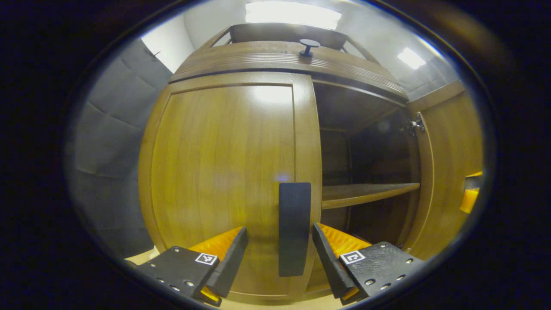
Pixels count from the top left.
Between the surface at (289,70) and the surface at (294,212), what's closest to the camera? surface at (294,212)
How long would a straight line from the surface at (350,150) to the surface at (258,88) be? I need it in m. 0.16
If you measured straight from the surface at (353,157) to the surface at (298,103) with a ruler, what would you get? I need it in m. 0.14
